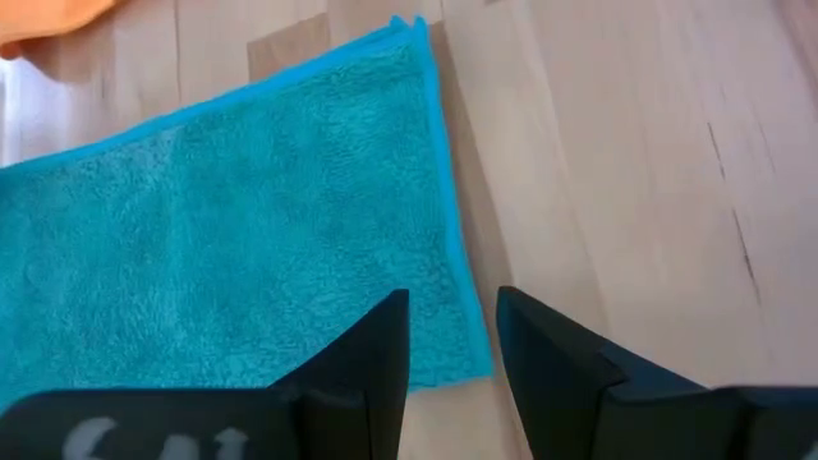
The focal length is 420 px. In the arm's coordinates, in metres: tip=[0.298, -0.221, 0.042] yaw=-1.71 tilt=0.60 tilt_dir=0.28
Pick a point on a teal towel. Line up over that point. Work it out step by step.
Teal towel: at (211, 235)
Going straight down, the gripper lands at: (474, 308)
Offset right in the image ≈ -0.120 m
Offset up in the image ≈ 0.034 m
Image right, in the arm's axes = (cos(yaw), sin(yaw)) = (cos(-1.71), sin(-1.71)) = (-0.139, -0.990)
Image up, in the arm's axes = (-sin(yaw), cos(yaw)) = (0.990, -0.139)
Move = offset right × image right + offset up × image up = -0.120 × (-0.139, -0.990) + 0.034 × (0.990, -0.139) = (0.050, 0.114) m
New position = tip + move = (0.298, -0.221) + (0.050, 0.114) = (0.348, -0.107) m
Distance to move = √(0.050² + 0.114²) = 0.124 m
Lined up already (within 0.02 m)? 0.124 ≥ 0.02, so no
